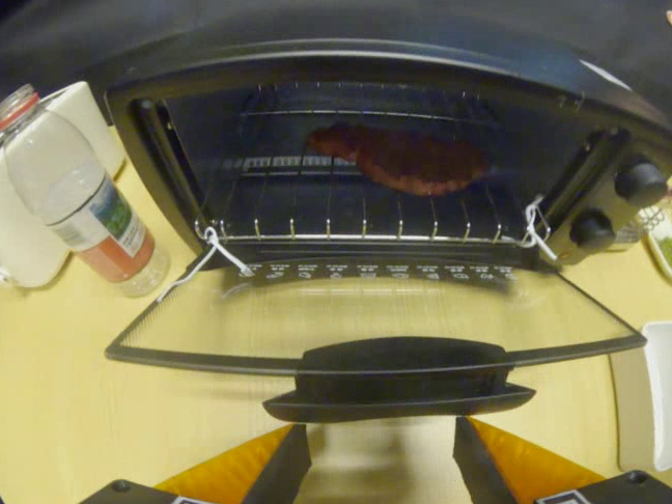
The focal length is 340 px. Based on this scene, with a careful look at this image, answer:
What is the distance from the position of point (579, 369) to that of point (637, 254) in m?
0.22

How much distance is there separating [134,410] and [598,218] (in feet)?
1.27

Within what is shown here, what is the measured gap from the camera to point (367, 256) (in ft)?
0.79

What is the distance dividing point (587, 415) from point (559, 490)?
0.20 metres

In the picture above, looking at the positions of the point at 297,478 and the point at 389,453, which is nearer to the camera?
the point at 297,478

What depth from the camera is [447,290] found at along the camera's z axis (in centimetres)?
24.6

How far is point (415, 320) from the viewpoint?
234 mm

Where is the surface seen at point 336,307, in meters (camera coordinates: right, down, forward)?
(0.000, 0.046, 0.242)

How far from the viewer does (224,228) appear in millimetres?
230

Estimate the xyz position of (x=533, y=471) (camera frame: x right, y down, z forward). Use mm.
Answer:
(65, 83, 73)

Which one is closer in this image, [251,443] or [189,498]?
[189,498]

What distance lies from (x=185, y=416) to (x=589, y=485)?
9.64 inches

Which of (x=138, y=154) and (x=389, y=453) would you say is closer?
(x=138, y=154)

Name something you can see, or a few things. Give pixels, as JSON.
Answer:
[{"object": "bottle", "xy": [77, 195]}, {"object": "oven rack", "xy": [352, 211]}, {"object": "oven door handle", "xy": [397, 382]}, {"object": "meat patty", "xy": [398, 159]}]

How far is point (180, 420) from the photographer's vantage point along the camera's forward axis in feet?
0.64

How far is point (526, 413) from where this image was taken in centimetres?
18.9

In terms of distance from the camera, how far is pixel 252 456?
103 mm

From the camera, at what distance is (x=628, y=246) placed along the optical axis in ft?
0.92
